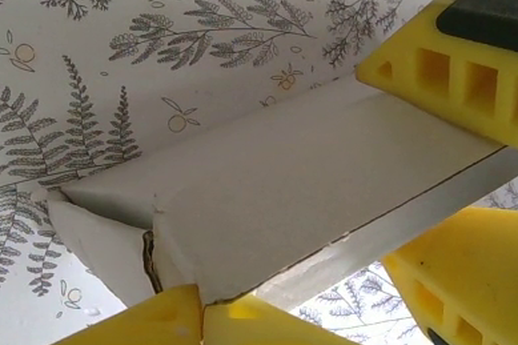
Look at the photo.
### How far vertically does the paper box at 285,199 sit from the gripper's forward line, in the gripper's own frame?
up: 1.5 centimeters

### The paper box at 285,199, left of the hand or right of it?
right

### Ignoring left-right and up-down, how far ahead of the fingers along the gripper's axis is the paper box at 285,199?
1.4 centimeters

